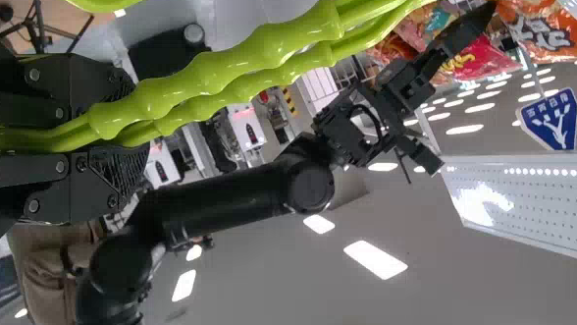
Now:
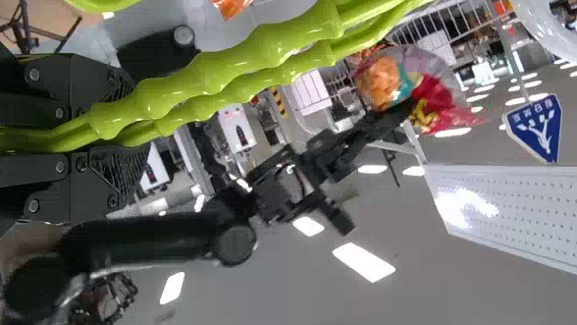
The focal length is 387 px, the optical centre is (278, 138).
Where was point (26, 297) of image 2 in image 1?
moved
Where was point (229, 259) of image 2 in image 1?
moved
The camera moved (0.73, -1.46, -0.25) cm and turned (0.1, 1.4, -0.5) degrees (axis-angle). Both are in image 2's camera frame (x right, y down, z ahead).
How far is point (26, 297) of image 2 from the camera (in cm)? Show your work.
In image 1: it moved, so can't triangulate
Depth by eye ≈ 46.2 cm
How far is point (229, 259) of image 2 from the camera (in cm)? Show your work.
In image 1: it moved, so can't triangulate
Depth by eye ≈ 55.2 cm
